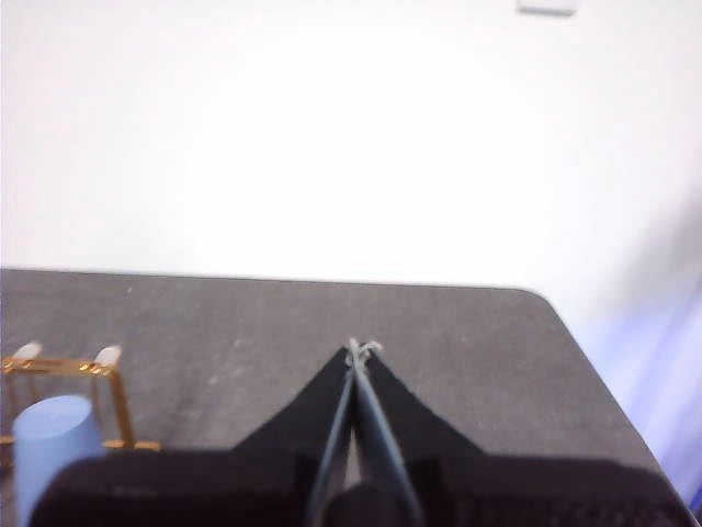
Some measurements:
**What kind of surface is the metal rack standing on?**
It is standing on a flat, dark grey tabletop with a rounded corner.

**Estimate the camera's range to the rack at (65, 368). Reply in plain English.**
It's about 44.0 cm away.

**Measure how far point (532, 504) and the rack at (65, 368) are from each other. Reply in plain English.**
Roughly 48.2 cm.

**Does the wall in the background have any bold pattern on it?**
No, the wall looks plain and pale, without any bold pattern.

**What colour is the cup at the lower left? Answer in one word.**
Blue

**Depth estimate for the cup at (51, 437), please. Reply in plain English.**
About 39.1 cm.

